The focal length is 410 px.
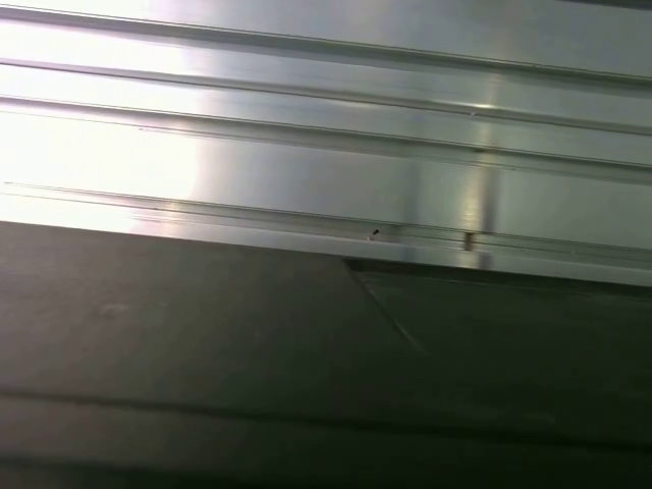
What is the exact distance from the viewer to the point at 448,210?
198 mm

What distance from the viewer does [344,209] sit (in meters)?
0.198

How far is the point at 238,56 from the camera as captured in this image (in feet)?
0.593

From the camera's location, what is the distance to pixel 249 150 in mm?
194

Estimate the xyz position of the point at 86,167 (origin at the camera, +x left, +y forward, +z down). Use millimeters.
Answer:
(115, 194, -40)

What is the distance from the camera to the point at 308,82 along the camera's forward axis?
184mm

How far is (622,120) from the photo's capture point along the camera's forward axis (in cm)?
18.6

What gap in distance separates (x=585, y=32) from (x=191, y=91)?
0.589 ft

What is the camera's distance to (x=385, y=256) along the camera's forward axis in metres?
0.199

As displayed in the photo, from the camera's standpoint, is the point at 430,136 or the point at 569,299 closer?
the point at 569,299

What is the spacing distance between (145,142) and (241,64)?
2.34 inches

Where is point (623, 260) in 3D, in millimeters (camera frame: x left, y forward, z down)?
(-148, 198, 5)

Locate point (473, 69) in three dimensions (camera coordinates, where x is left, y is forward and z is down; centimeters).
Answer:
(-6.7, 18.0, -8.1)

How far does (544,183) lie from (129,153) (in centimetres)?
20.2

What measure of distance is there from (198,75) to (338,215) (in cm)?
9.2

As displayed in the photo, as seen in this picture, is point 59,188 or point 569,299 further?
point 59,188

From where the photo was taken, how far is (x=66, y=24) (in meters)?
0.179

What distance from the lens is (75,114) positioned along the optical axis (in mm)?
189

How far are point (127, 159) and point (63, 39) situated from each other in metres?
0.059

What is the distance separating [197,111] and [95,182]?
61 mm
